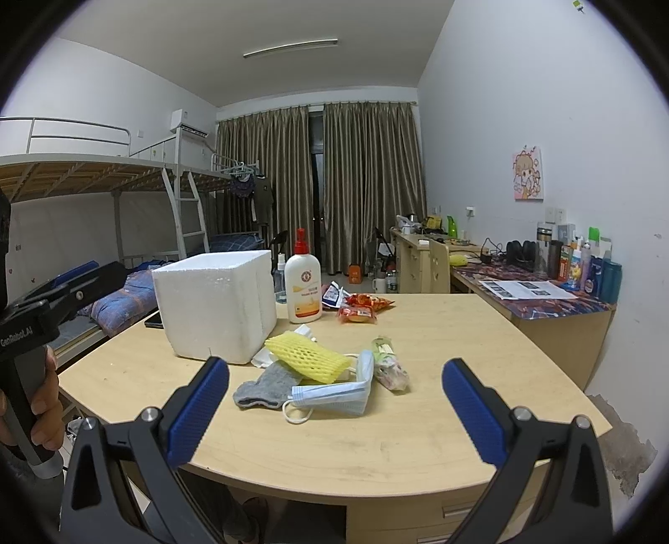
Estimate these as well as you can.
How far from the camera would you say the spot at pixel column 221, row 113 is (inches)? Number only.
133.0
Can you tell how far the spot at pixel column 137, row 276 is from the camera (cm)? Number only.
133.0
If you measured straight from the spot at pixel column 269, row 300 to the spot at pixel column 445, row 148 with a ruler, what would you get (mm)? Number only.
2729
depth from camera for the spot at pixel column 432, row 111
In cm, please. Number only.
252.3
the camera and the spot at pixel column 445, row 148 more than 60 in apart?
Yes.
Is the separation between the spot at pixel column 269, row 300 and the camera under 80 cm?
Yes.
